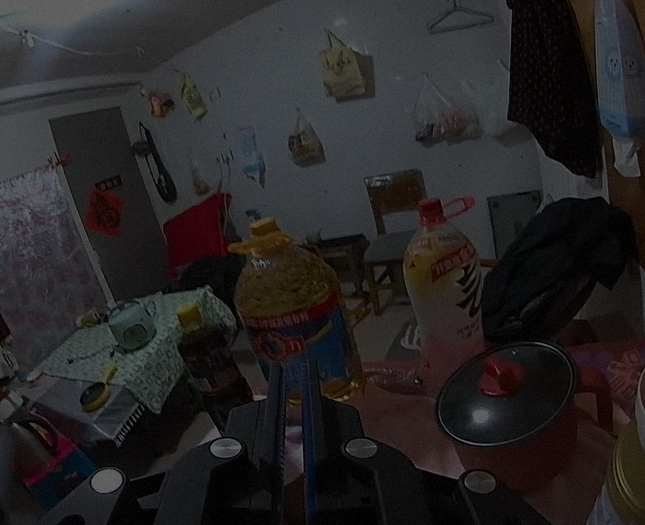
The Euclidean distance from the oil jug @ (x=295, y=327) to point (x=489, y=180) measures 2.12 meters.
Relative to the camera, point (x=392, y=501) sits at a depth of 0.06 meters.
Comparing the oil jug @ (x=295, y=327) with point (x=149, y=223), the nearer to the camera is the oil jug @ (x=295, y=327).
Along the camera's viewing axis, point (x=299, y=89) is 2.41 meters out.
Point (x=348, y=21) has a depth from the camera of 2.11 meters.
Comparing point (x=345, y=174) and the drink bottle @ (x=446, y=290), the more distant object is point (x=345, y=174).
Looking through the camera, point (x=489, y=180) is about 2.23 meters away.
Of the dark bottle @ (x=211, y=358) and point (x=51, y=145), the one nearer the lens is the dark bottle @ (x=211, y=358).
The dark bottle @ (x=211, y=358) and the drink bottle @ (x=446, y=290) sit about 0.33 meters from each other.
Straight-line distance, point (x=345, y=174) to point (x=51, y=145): 2.17 meters.
